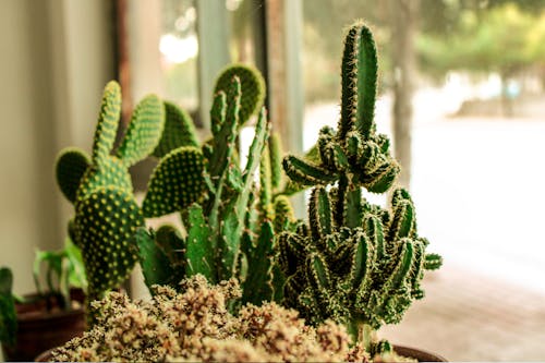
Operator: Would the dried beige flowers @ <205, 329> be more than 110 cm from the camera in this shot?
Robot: No.
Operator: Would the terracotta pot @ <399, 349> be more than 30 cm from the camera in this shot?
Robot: Yes.
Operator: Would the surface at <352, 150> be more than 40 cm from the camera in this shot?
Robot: Yes.
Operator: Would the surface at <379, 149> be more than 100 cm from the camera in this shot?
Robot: No.
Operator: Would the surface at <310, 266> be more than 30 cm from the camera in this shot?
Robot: Yes.
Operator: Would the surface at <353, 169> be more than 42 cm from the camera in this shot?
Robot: Yes.
